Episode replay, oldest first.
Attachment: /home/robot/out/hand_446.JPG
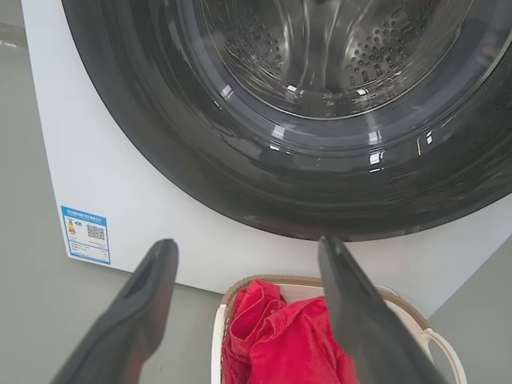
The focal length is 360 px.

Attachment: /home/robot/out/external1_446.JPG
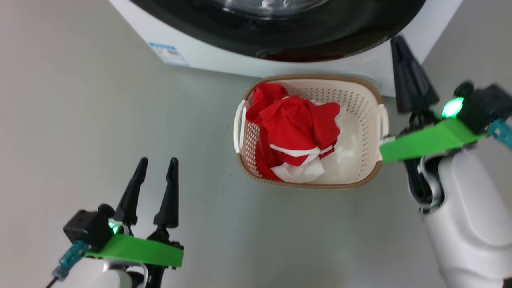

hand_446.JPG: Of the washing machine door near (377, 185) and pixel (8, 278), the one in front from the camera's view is the washing machine door near (377, 185).
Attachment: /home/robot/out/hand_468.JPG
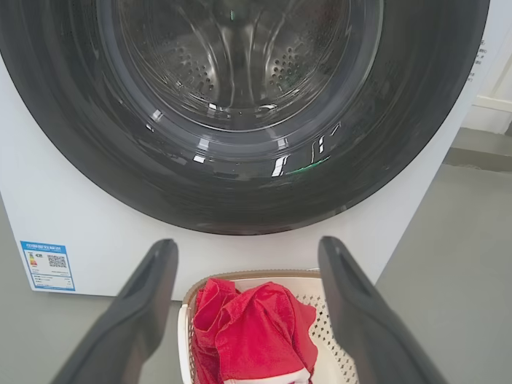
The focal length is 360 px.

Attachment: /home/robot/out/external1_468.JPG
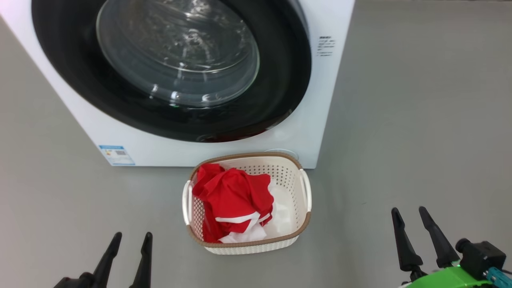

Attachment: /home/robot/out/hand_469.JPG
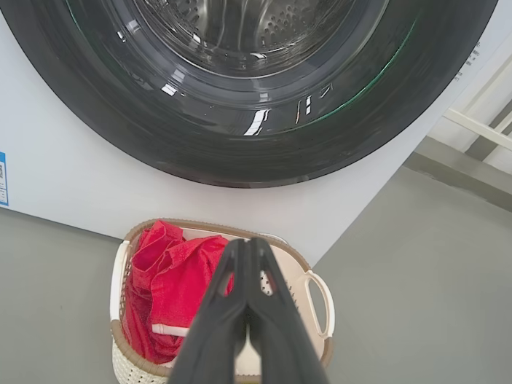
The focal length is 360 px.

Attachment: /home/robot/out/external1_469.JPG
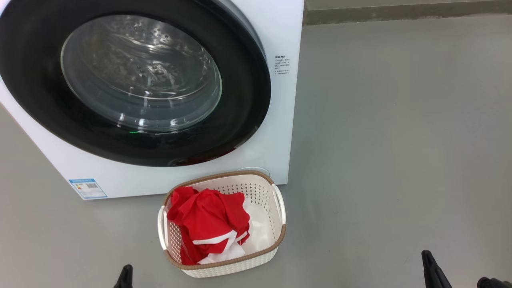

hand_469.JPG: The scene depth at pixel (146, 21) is 44.0 cm.
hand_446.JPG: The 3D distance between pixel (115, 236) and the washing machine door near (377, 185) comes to 40.6 cm.
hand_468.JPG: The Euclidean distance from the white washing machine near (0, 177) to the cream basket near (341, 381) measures 63.4 cm.
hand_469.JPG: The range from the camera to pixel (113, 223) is 61.1 cm.
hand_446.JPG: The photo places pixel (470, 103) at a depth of 36.6 cm.
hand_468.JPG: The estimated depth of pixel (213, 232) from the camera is 52.1 cm.
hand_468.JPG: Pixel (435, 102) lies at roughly 42.3 cm from the camera.
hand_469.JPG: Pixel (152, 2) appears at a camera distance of 43.2 cm.
